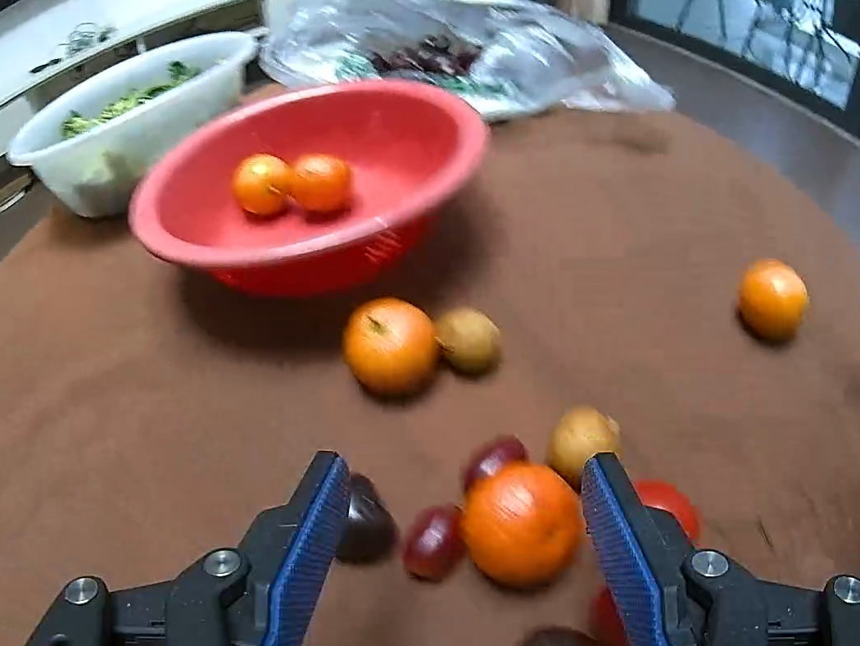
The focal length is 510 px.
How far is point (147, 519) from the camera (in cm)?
17.2
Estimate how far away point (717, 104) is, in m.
1.612
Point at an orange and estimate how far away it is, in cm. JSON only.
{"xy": [522, 525], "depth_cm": 14.1}
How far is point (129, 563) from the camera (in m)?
0.157
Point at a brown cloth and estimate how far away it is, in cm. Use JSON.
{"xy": [113, 411], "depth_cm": 20.8}
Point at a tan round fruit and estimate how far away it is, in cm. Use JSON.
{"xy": [468, 337], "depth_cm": 20.9}
